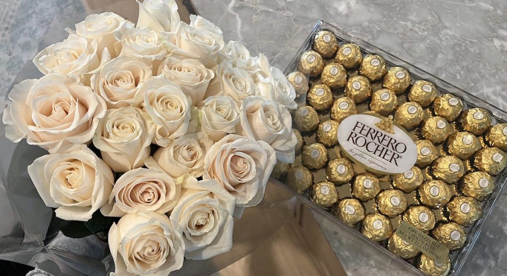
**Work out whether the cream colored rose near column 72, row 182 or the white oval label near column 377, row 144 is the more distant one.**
The white oval label

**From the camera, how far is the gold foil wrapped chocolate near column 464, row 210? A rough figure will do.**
Roughly 19 inches

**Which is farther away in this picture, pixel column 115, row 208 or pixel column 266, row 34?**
Pixel column 266, row 34

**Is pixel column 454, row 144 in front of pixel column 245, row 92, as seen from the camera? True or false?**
False

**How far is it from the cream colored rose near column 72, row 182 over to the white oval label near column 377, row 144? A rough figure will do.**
Roughly 11 inches

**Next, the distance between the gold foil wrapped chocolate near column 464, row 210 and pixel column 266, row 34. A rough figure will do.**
Roughly 11 inches

